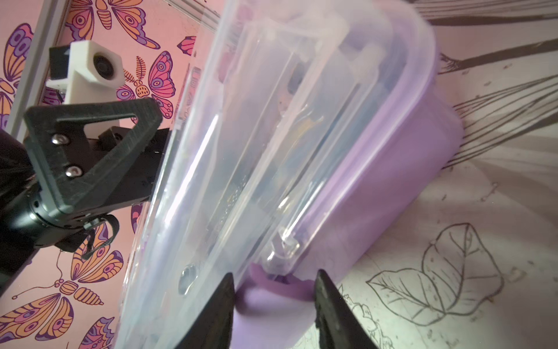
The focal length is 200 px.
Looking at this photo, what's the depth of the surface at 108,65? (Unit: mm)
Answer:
Around 186mm.
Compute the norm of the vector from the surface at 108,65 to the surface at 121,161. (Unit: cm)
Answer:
Around 12.3cm.
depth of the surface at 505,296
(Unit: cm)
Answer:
Around 8.3cm.
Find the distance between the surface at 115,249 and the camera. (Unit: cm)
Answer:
Around 55.4cm.
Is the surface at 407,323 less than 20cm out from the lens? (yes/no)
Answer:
Yes.
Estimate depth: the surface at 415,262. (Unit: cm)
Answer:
Around 11.2cm.
